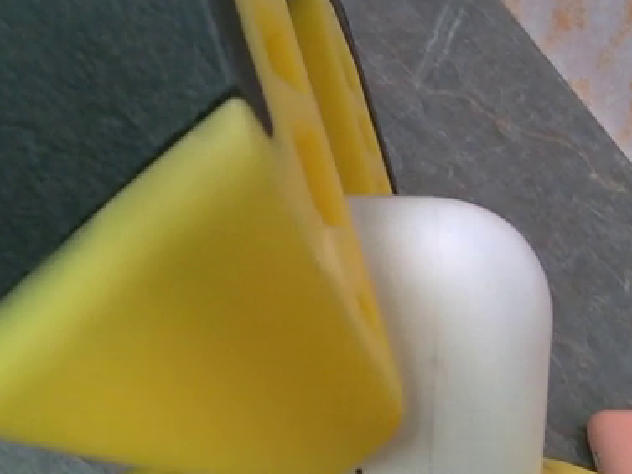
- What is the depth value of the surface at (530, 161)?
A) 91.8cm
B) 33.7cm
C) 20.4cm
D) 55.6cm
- D
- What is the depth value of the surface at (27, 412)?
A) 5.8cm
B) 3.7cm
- A
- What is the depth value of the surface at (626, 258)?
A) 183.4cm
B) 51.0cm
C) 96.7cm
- B
